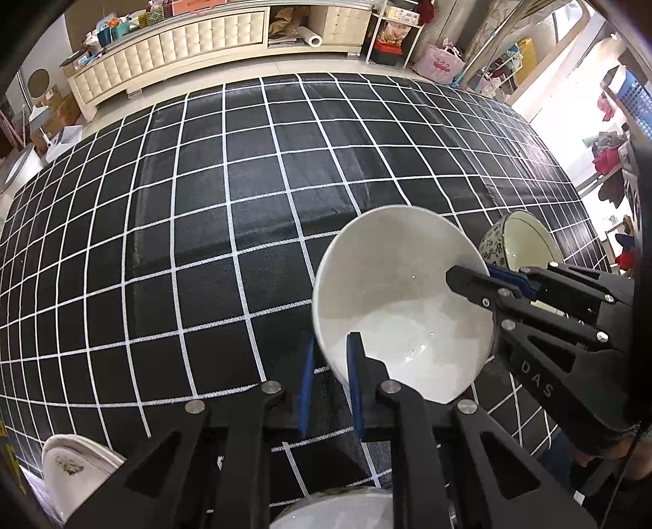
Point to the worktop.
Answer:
(245,204)

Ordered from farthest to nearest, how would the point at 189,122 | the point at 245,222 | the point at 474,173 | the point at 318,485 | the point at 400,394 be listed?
the point at 474,173 > the point at 189,122 > the point at 245,222 > the point at 318,485 > the point at 400,394

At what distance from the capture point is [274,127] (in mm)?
215

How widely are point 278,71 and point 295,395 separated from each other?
137.5 centimetres

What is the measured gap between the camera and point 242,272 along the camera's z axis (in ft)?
0.535

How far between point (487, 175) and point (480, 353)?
241 mm

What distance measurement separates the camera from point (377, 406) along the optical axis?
6.9 cm

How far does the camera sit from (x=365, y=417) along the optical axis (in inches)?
2.55

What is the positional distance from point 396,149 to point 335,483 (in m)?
0.298

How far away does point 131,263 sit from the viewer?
0.489ft

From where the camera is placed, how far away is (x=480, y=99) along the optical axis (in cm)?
34.8

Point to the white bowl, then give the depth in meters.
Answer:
(404, 301), 0.159 meters

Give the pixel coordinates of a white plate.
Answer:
[338,513]

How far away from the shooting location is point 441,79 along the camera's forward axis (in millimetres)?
1121

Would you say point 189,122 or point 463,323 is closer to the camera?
point 463,323

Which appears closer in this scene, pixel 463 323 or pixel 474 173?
pixel 463 323

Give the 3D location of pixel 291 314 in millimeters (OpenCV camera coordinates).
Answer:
(-25, 27, 159)

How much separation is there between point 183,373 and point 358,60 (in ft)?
5.508

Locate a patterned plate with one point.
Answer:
(73, 472)

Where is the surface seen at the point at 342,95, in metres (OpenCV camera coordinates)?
(0.015, -0.221, 0.253)

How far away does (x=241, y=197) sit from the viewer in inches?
7.17
